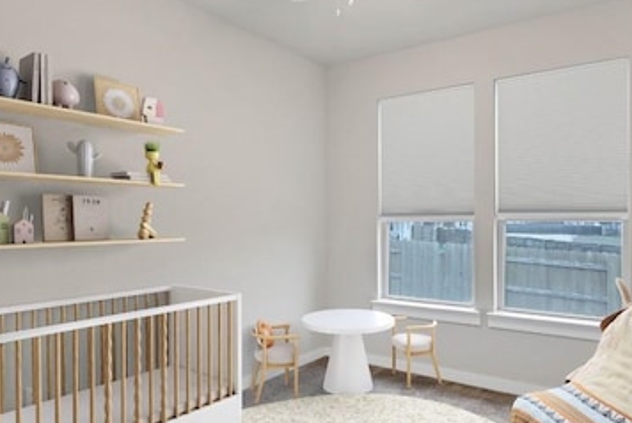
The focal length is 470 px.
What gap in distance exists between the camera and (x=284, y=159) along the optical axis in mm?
3879

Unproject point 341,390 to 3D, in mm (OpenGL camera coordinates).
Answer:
(190, -1243, -3211)

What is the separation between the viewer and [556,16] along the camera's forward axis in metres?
3.11

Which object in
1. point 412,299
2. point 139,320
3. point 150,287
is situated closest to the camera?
point 139,320

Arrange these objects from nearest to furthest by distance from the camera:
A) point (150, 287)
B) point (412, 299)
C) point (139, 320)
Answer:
point (139, 320)
point (150, 287)
point (412, 299)

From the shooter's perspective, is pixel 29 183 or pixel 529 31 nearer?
pixel 29 183

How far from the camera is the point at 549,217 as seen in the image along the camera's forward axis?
3.16m

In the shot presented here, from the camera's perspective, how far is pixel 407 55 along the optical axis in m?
3.82

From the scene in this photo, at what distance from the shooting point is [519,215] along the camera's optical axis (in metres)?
3.29

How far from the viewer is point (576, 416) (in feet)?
6.91

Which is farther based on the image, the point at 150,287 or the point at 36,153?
the point at 150,287

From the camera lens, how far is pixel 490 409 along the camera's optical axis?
292 centimetres

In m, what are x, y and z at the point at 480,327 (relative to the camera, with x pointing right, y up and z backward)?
(1.25, -0.88, -3.42)

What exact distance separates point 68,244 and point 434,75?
281 cm

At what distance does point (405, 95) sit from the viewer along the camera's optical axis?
3.86m

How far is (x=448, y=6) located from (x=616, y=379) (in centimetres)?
241

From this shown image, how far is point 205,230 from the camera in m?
3.25

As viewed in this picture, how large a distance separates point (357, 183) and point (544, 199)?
1551 millimetres

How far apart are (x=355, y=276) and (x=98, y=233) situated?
86.5 inches

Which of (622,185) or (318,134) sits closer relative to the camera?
(622,185)

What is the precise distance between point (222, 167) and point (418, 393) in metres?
2.11

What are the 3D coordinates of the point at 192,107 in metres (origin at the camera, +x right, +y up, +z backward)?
(-0.80, 0.69, -3.19)

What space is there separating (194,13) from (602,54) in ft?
8.80
